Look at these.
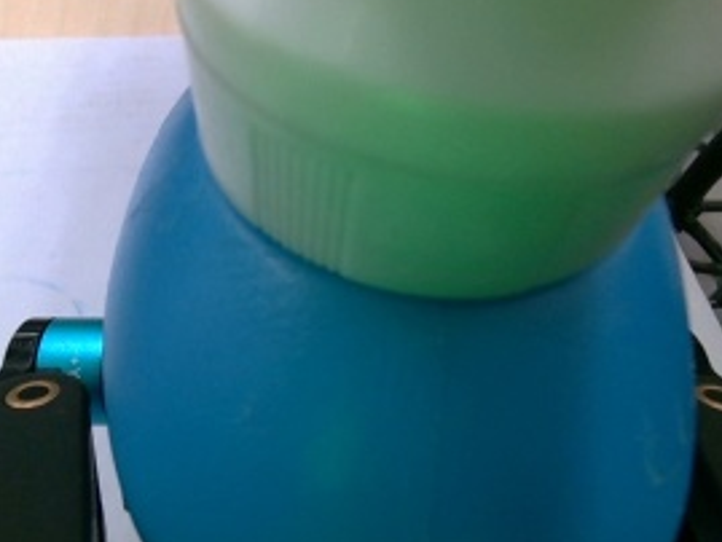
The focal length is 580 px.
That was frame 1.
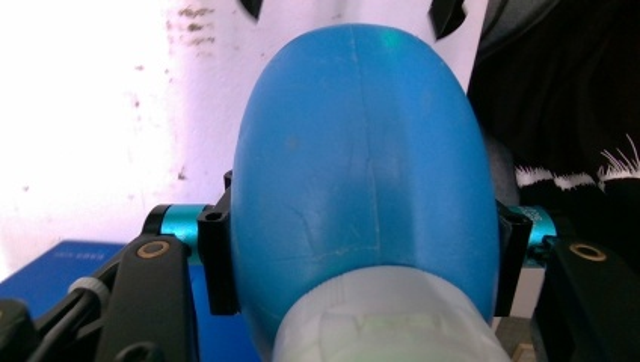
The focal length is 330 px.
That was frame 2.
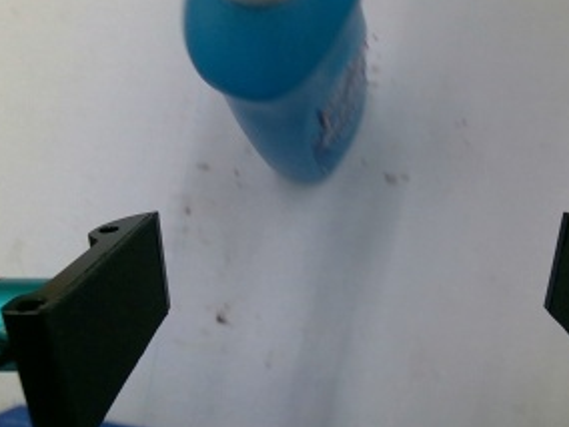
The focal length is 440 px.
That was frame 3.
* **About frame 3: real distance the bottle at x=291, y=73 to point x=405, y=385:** 0.215 m.
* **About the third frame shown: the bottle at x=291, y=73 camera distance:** 0.139 m.
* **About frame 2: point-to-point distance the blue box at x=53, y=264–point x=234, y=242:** 0.328 m.
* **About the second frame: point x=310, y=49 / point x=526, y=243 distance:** 0.074 m.
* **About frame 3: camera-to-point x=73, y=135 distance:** 0.322 m.
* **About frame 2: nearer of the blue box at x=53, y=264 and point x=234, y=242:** Point x=234, y=242.
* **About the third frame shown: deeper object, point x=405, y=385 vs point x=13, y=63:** Point x=13, y=63.
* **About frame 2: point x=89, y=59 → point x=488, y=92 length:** 0.404 m.
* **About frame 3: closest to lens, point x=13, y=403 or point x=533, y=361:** Point x=533, y=361.
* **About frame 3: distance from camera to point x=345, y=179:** 0.287 m.
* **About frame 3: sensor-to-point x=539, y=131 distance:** 0.269 m.
